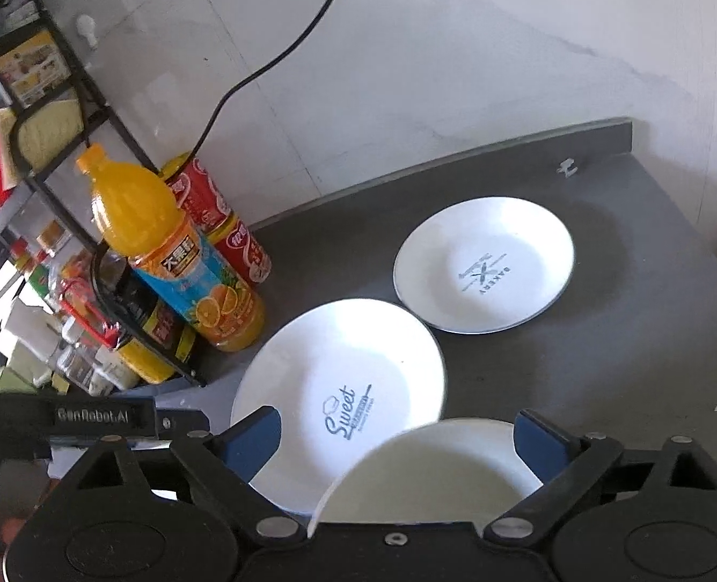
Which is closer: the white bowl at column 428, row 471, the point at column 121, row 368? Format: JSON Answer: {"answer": "white bowl at column 428, row 471"}
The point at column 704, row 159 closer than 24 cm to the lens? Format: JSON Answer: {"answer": false}
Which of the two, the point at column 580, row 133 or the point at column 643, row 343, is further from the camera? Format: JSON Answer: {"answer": "point at column 580, row 133"}
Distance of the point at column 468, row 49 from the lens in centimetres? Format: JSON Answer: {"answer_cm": 36.4}
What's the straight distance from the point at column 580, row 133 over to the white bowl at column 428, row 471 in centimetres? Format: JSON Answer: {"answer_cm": 43.0}
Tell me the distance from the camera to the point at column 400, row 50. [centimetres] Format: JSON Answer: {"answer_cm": 37.2}
